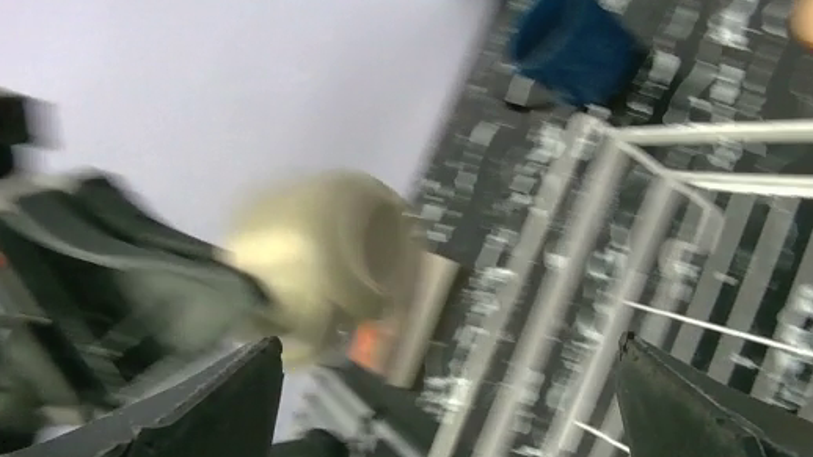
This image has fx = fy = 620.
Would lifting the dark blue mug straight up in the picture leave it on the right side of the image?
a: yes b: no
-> a
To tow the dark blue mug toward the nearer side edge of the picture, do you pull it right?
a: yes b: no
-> a
